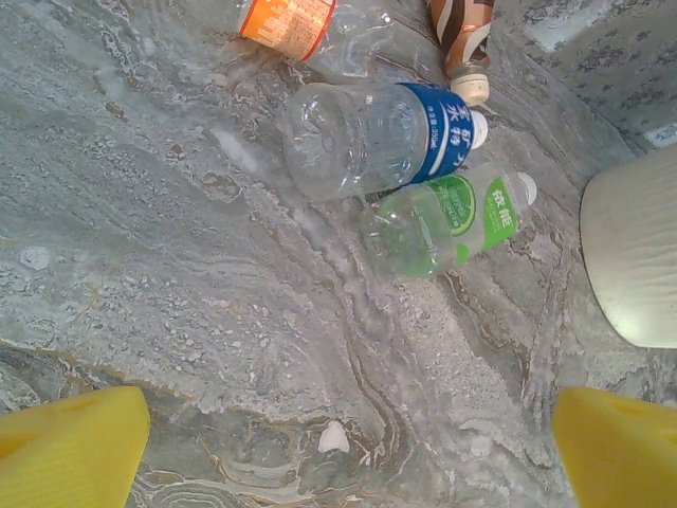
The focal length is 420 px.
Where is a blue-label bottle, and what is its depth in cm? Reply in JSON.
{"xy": [381, 137], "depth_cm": 23.3}
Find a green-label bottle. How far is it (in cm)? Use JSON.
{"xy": [450, 221], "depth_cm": 25.4}
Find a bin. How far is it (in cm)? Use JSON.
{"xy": [635, 255], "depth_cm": 40.1}
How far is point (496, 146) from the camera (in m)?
0.401
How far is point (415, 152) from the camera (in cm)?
25.6
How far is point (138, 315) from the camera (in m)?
0.198
